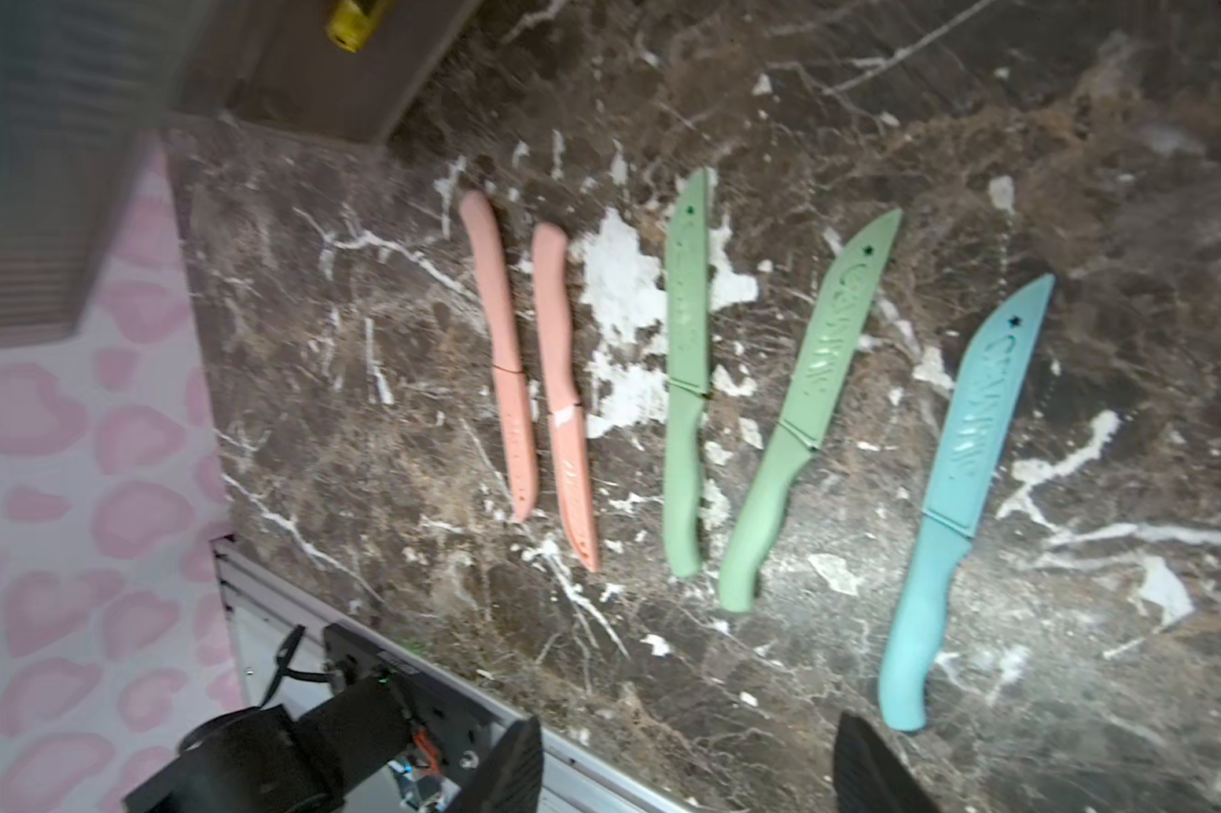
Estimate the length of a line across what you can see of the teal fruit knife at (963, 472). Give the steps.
True size ~ 16.5 cm
Edges: (889, 726), (1017, 290)
Apparent size = sqrt((1017 - 889)**2 + (726 - 290)**2) = 454 px
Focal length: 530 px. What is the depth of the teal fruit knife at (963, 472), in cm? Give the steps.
Distance = focal length * true size / apparent size = 530 * 16.5 / 454 = 19.3 cm
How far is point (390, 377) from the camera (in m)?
0.357
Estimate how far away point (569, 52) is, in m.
0.241
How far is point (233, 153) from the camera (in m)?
0.394
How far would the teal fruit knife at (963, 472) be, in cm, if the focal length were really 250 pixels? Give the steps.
Distance = focal length * true size / apparent size = 250 * 16.5 / 454 = 9.1 cm
